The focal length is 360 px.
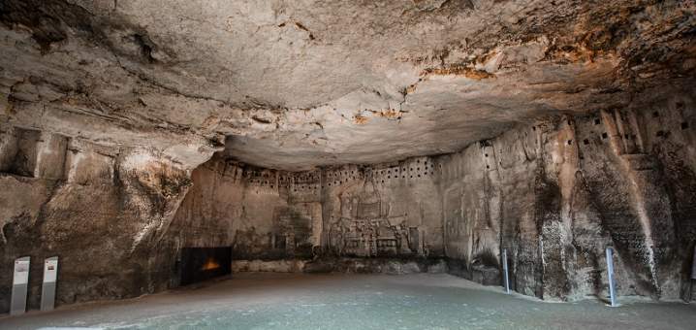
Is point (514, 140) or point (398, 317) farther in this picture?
point (514, 140)

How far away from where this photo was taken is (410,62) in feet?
16.9

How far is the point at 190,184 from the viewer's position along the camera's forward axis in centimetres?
769

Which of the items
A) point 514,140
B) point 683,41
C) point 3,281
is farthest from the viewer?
point 514,140

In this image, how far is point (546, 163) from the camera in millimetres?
6465

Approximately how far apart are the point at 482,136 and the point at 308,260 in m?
6.40

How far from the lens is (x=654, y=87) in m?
5.40

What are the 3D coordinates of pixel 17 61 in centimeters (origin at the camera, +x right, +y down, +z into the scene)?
(-414, -129, 453)

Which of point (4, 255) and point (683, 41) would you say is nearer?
point (683, 41)

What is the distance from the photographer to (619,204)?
19.1ft

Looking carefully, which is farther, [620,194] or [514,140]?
[514,140]

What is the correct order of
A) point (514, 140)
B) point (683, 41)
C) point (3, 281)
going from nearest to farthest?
point (683, 41), point (3, 281), point (514, 140)

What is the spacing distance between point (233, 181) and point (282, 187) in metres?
1.79

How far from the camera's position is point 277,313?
5207 mm

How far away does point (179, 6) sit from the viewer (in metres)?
3.81

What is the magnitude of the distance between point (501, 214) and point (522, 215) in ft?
2.50

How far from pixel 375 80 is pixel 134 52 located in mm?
3337

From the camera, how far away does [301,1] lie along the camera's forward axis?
12.5ft

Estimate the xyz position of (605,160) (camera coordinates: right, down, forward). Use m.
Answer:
(4.30, -0.07, 6.04)

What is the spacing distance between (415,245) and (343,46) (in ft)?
23.9

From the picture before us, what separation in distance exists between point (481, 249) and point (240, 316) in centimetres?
547

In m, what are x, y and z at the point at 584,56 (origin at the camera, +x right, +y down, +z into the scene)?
(3.08, -1.41, 4.71)

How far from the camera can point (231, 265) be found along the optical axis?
36.1ft
